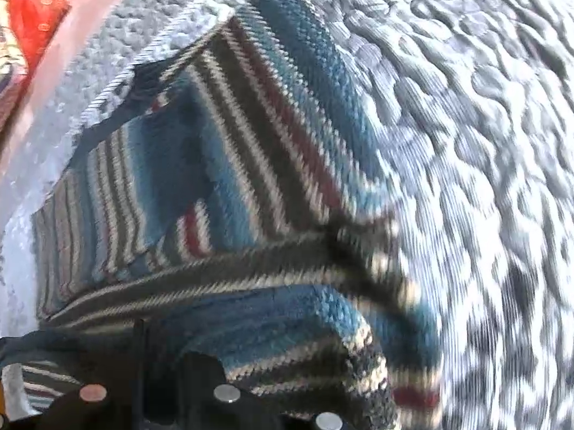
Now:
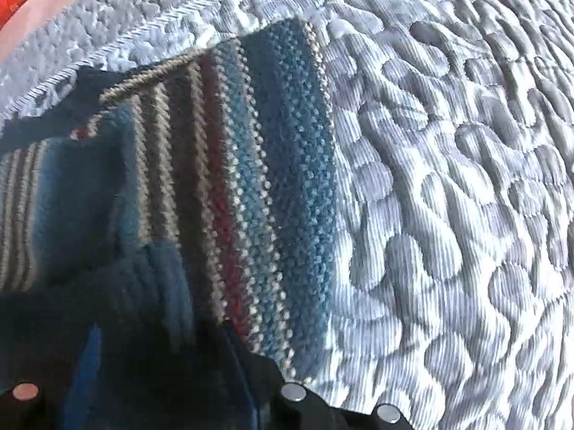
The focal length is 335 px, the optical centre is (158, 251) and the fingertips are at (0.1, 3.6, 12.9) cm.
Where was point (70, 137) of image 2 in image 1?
[146, 113]
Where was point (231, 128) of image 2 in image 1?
[266, 54]
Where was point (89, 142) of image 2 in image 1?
[165, 109]
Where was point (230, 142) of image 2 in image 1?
[268, 62]
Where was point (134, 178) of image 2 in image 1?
[210, 117]
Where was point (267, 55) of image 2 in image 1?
[271, 4]
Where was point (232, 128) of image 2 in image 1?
[267, 54]
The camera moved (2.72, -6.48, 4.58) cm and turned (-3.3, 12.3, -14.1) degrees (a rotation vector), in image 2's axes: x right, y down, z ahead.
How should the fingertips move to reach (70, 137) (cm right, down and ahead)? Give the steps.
Same point in image 1: (146, 113)
Lens distortion: small
With the camera's turn undone = (146, 113) rotated by (3.3, -12.3, 14.1) degrees = (110, 79)
Parallax in y = 79 - 137 = -58 px
Pixels from centre = 79 - 251 = -172 px
Depth = (focal length * move down - pixels from centre * move ahead) / parallax = (335 * (-6.48) - (-172) * 4.58) / (-58) = (-2170.8 - (-787.76)) / (-58) = -1383.04 / (-58) = 23.8 cm
Right of the camera ≈ -6.7 cm
Down from the camera ≈ -8.7 cm
Offset = (right, down, depth) - fingertips = (-6.7, -8.7, 23.8) - (0.1, 3.6, 12.9) = (-6.8, -12.3, 10.9) cm
Between the fingers? no
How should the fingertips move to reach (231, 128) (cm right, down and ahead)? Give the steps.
Same point in image 1: (266, 54)
Lens distortion: too large to triangulate
Depth ≈ 13.6 cm
Right of the camera ≈ 3.2 cm
Down from the camera ≈ -5.3 cm
Offset = (right, down, depth) - fingertips = (3.2, -5.3, 13.6) - (0.1, 3.6, 12.9) = (3.1, -8.9, 0.7) cm
Between the fingers? no
